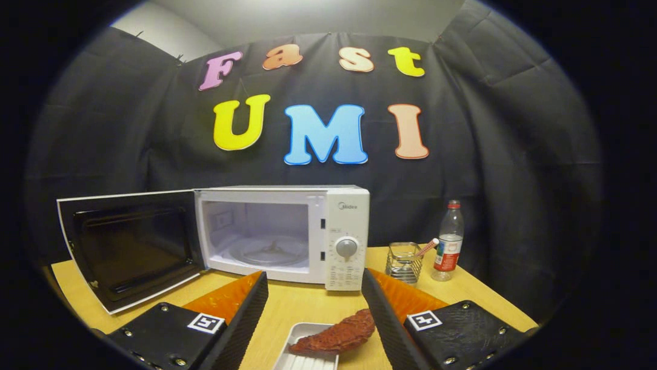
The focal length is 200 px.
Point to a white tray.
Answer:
[303, 366]

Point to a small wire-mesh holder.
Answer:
[403,263]

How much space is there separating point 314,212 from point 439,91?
0.944 metres

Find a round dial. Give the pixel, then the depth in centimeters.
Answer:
[346,247], 33.3 centimeters

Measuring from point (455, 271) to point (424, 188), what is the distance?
0.448 m

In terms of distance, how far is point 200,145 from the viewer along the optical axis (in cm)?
83.3

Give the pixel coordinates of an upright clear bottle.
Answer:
(448, 242)

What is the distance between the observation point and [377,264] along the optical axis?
488mm

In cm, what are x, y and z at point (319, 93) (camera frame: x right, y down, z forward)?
(-3.7, -48.6, 83.1)

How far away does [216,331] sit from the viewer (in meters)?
0.047

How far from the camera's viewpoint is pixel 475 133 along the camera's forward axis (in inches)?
26.91

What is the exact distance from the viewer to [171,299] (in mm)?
226

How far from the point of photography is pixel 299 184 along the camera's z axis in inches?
31.60

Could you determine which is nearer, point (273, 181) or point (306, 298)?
point (306, 298)

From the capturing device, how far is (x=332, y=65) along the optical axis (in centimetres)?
84.3

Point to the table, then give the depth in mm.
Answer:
[310, 299], 316 mm

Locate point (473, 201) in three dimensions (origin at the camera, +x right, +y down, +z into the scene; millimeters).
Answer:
(640, 72, 701)

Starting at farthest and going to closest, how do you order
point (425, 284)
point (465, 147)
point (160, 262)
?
1. point (465, 147)
2. point (425, 284)
3. point (160, 262)

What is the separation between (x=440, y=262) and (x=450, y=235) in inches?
2.92

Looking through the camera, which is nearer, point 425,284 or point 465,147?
point 425,284

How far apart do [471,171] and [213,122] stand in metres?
1.254

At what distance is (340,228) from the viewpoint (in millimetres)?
335
